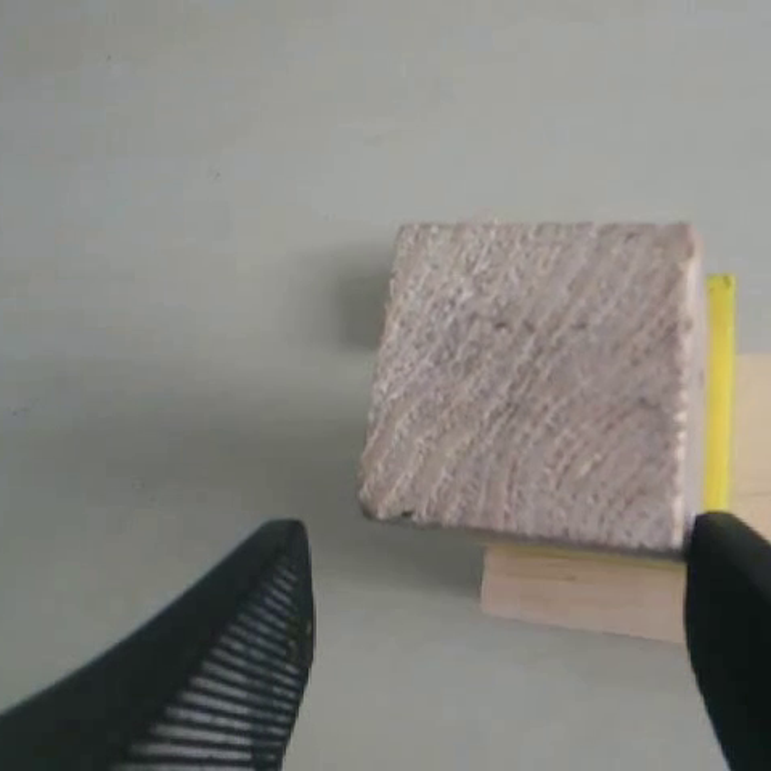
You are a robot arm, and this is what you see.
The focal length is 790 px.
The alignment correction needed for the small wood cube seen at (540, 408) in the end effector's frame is 0.007 m to the right and 0.022 m up.
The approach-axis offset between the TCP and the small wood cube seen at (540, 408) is 0.012 m.
